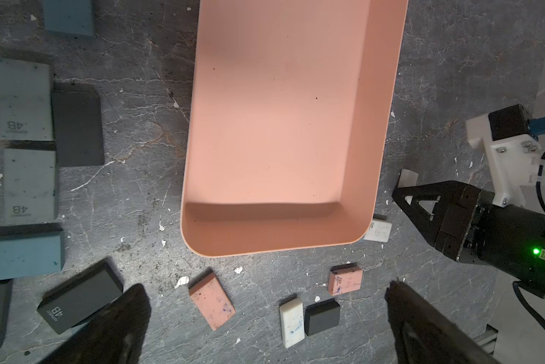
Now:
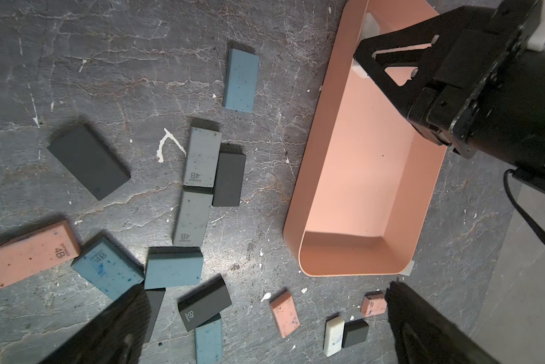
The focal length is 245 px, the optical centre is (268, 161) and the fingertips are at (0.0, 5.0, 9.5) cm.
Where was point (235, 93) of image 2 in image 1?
[55, 8]
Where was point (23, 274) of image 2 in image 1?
out of view
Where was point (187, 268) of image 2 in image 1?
[35, 252]
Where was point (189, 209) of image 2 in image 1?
[18, 172]
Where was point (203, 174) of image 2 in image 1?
[29, 124]
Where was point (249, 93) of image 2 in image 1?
[82, 7]
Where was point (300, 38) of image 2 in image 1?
out of view
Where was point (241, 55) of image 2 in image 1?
out of view
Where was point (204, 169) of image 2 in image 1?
[28, 115]
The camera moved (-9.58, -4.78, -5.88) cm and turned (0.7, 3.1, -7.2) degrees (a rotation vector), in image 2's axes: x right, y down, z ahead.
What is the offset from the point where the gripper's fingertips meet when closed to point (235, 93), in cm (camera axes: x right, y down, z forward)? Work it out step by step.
Same point in image 1: (55, 8)
Lens distortion: small
With the camera's turn undone = (55, 8) rotated by (-0.7, -3.1, 7.2) degrees = (55, -22)
Parallax in x = 55 - 235 = -180 px
Pixels from centre = 55 - 268 = -213 px
Depth = (focal length * move right - pixels from centre * move ahead) / parallax = (245 * (-9.58) - (-213) * (-5.88)) / (-180) = (-2347.1 - 1252.44) / (-180) = -3599.54 / (-180) = 20.0 cm
Right of the camera: about -2.7 cm
Down from the camera: about -5.2 cm
From the fingertips = (right, down, depth) - fingertips = (-2.7, -5.2, 20.0) - (0.0, 5.0, 9.5) = (-2.7, -10.2, 10.5) cm
Between the fingers? no
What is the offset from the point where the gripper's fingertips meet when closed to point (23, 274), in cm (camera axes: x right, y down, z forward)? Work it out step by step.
Same point in image 1: out of view, so can't triangulate
Depth: about 15.7 cm
Right of the camera: about -15.8 cm
Down from the camera: about 6.8 cm
From the fingertips = (right, down, depth) - fingertips = (-15.8, 6.8, 15.7) - (0.0, 5.0, 9.5) = (-15.8, 1.8, 6.2) cm
Between the fingers? no
